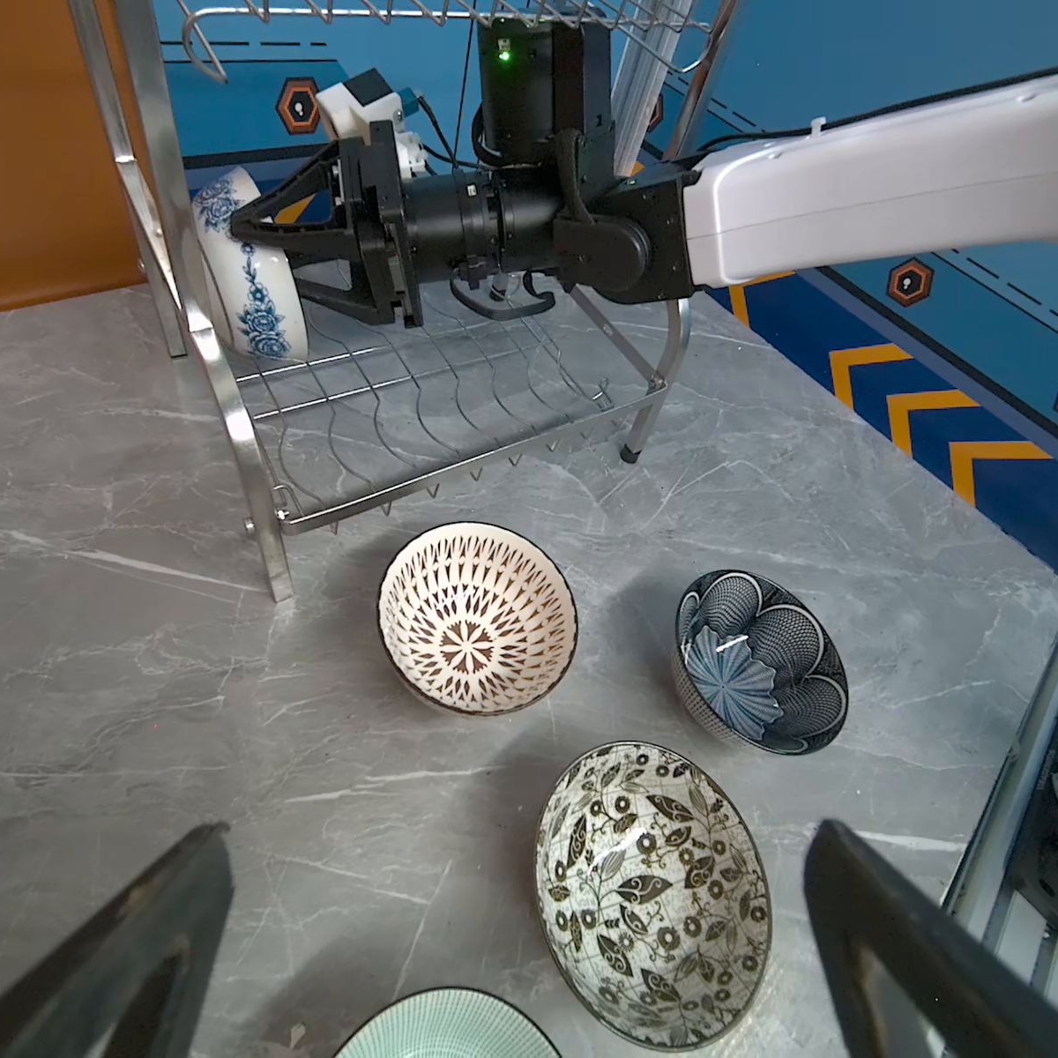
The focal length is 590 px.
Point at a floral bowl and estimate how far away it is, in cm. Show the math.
Pixel: (649, 868)
Edge pixels: (545, 931), (760, 860)
Span in pixels = √((760 − 545)² + (931 − 860)²) = 226 px
True span ≈ 11.0 cm
Depth = focal length × true span ÷ span in pixels = 590 × 11.0 ÷ 226 = 28.7 cm
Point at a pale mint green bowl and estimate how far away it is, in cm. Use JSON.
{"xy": [443, 1023], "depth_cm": 23.5}
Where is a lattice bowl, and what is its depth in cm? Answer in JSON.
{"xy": [479, 604], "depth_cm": 38.1}
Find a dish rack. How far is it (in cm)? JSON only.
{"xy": [396, 409], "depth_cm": 49.2}
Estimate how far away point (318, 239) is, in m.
0.342
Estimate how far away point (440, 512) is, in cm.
43.8
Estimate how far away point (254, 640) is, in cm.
35.0
